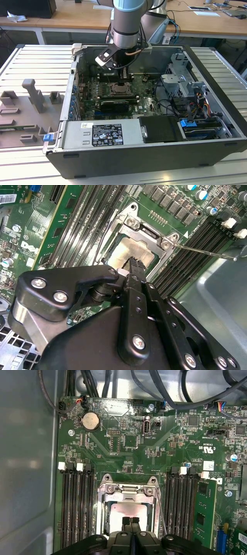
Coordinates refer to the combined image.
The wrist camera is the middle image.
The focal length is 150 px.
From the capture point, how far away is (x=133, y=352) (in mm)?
57

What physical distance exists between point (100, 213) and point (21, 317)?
0.12 meters

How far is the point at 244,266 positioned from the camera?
0.516 feet

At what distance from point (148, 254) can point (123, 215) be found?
50 mm

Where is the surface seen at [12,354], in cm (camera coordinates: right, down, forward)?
(-15.9, 11.2, 21.9)

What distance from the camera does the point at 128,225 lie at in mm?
157

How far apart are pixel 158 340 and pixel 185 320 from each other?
0.117ft

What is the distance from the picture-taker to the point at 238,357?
0.401 feet

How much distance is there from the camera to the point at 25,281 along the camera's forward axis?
0.217 ft

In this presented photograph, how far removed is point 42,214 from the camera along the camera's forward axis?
0.15 meters

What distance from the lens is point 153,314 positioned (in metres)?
0.10

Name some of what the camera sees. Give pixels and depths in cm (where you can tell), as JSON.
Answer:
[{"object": "silver cpu cover", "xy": [148, 233], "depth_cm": 16.2}, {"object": "thin wire locking lever", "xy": [204, 251]}]

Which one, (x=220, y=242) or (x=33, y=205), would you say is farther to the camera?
(x=220, y=242)

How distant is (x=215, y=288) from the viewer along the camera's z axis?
6.82 inches

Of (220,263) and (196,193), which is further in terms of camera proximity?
(220,263)

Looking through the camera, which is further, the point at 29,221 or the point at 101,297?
the point at 29,221

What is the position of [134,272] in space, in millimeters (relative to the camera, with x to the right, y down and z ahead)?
(10, -4, 137)

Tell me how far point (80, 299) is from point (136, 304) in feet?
0.12
